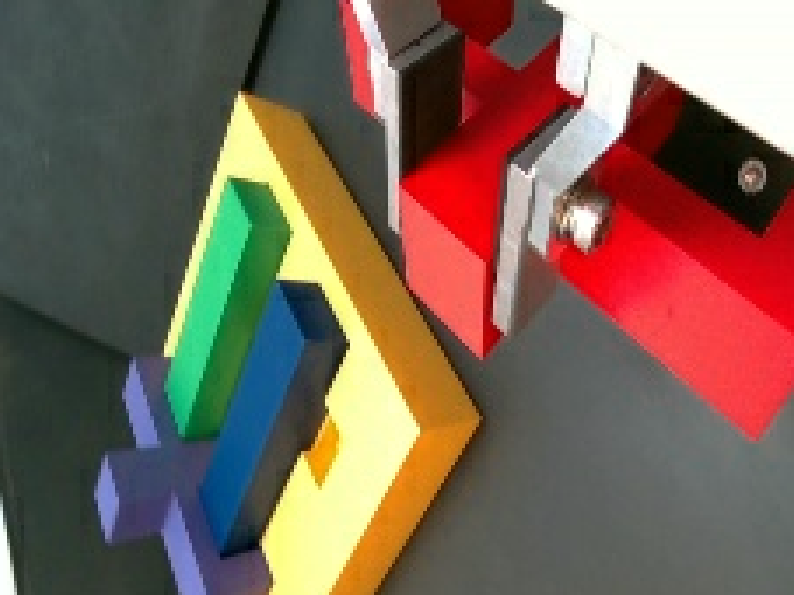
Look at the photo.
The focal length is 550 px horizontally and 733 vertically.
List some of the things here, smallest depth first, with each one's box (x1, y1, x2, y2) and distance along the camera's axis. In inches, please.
1. blue block: [199, 284, 346, 556], 11.7 in
2. green block: [164, 178, 290, 441], 12.4 in

